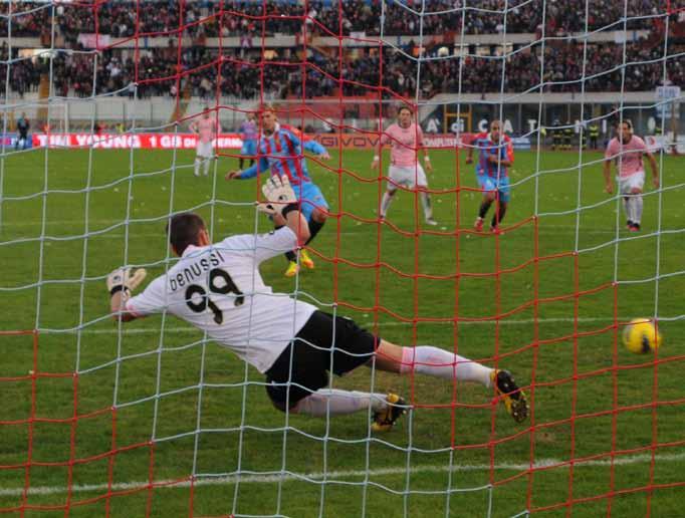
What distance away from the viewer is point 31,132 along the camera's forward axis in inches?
1580

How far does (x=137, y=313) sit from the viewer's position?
5574 mm

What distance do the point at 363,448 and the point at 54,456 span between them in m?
1.85

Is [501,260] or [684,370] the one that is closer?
[684,370]

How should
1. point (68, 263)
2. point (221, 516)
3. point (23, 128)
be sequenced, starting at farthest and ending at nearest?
point (23, 128) → point (68, 263) → point (221, 516)

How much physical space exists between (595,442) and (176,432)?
8.68 feet

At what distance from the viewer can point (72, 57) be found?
60.1ft

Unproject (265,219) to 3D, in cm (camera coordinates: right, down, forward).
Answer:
(-139, -72, 1748)

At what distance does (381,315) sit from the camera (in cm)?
958

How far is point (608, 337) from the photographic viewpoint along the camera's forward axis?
8.53 meters

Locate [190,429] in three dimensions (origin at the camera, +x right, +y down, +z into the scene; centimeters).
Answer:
(-99, 111, 630)

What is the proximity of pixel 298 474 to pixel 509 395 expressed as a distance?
146 cm

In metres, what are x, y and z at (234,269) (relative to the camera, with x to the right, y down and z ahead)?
(-0.61, 0.06, 5.52)

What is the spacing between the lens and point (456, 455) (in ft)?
19.1

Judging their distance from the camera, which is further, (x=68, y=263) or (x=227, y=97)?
(x=227, y=97)

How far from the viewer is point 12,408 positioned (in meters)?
6.64

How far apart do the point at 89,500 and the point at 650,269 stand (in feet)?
28.6

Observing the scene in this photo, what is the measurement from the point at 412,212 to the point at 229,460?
13368 mm

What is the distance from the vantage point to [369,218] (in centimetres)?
1722

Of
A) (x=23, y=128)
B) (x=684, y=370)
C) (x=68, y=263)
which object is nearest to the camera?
(x=684, y=370)

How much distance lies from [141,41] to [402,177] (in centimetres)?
3509

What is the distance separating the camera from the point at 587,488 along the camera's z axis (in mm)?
5316

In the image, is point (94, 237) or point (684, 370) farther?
point (94, 237)
